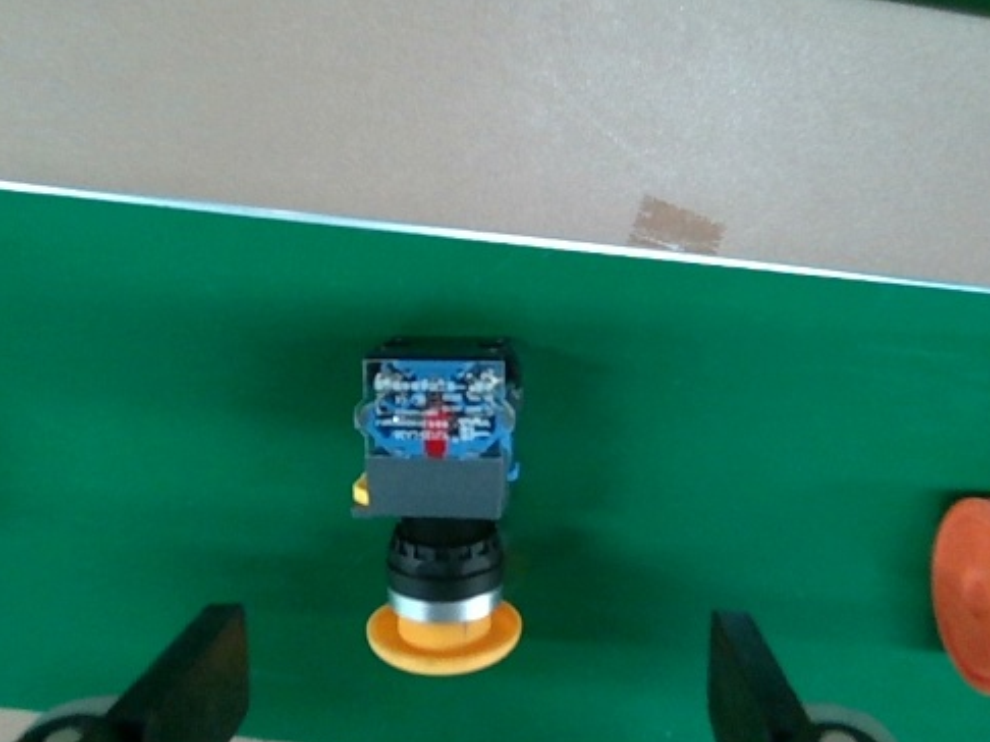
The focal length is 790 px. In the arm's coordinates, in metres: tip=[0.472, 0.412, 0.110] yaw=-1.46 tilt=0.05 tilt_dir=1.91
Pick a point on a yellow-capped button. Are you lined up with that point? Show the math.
Yellow-capped button: at (436, 514)
Going straight down, the gripper lands at: (491, 598)
Offset right in the picture ~ -0.012 m
Offset up in the picture ~ 0.019 m
Picture right, in the arm's axes = (cos(yaw), sin(yaw)) = (cos(-1.46), sin(-1.46)) = (0.111, -0.994)
Picture up, in the arm's axes = (-sin(yaw), cos(yaw)) = (0.994, 0.111)
Move = offset right * picture right + offset up * picture up = -0.012 * (0.111, -0.994) + 0.019 * (0.994, 0.111) = (0.018, 0.014) m
New position = tip + move = (0.472, 0.412) + (0.018, 0.014) = (0.490, 0.426) m
Distance to move = sqrt(0.018**2 + 0.014**2) = 0.023 m
Lined up (within 0.02 m)? 0.023 >= 0.02, so no
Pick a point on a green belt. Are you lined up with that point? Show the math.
Green belt: at (797, 445)
Going straight down, the gripper lands at: (491, 598)
Offset right in the picture ~ 0.076 m
Offset up in the picture ~ 0.027 m
Picture right, in the arm's axes = (cos(yaw), sin(yaw)) = (cos(-1.46), sin(-1.46)) = (0.111, -0.994)
Picture up, in the arm's axes = (-sin(yaw), cos(yaw)) = (0.994, 0.111)
Move = offset right * picture right + offset up * picture up = 0.076 * (0.111, -0.994) + 0.027 * (0.994, 0.111) = (0.035, -0.073) m
New position = tip + move = (0.472, 0.412) + (0.035, -0.073) = (0.507, 0.339) m
Distance to move = sqrt(0.035**2 + (-0.073)**2) = 0.081 m
Lined up (within 0.02 m)? 0.081 >= 0.02, so no
